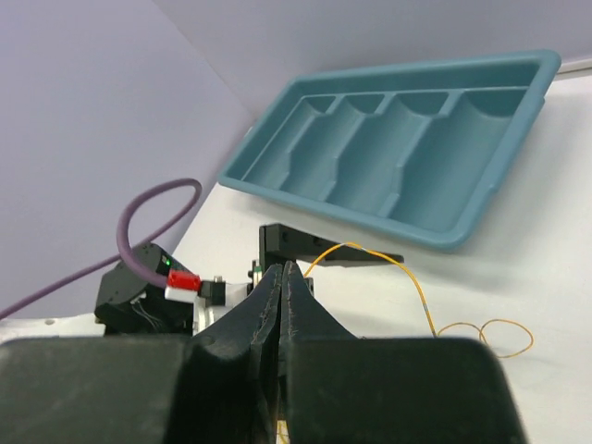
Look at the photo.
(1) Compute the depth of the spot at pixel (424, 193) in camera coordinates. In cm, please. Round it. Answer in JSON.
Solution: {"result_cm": 52}
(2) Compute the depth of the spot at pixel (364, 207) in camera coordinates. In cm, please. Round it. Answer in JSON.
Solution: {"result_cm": 57}
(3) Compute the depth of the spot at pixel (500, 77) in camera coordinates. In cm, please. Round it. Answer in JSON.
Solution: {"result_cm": 48}
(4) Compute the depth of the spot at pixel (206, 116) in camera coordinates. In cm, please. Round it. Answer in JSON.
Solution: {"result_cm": 91}
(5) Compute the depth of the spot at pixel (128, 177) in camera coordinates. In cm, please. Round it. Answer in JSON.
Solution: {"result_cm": 79}
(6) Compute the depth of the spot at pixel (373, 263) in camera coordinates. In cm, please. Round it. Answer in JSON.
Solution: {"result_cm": 31}
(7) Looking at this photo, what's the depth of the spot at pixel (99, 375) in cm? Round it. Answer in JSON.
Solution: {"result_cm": 3}
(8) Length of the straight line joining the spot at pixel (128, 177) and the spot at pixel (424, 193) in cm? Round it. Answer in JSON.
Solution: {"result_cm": 61}
